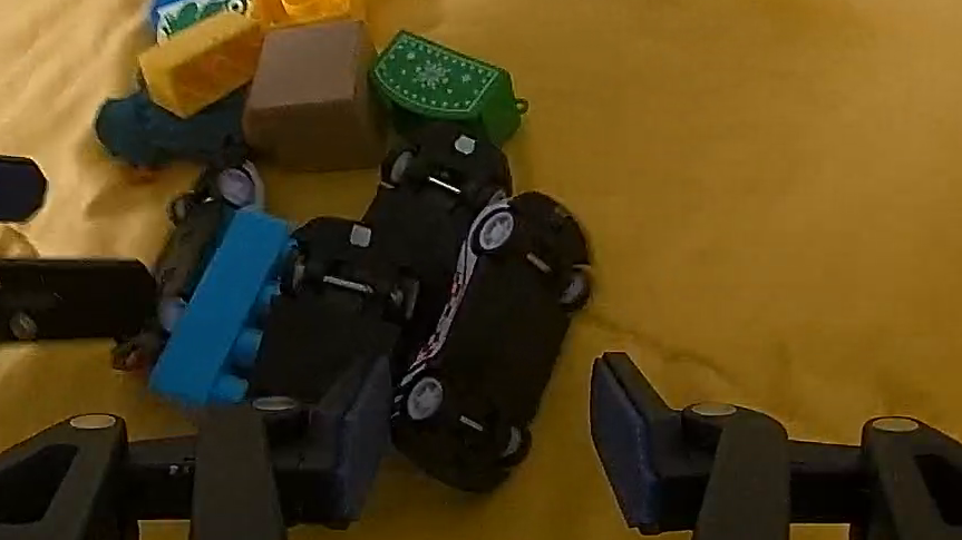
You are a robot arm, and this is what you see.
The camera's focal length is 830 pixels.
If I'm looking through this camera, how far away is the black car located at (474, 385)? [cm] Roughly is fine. ~16 centimeters.
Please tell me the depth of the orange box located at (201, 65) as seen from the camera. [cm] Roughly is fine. ~22 centimeters.
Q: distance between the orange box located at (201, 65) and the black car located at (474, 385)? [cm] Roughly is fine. ~12 centimeters.
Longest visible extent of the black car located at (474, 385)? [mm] ~64 millimeters.
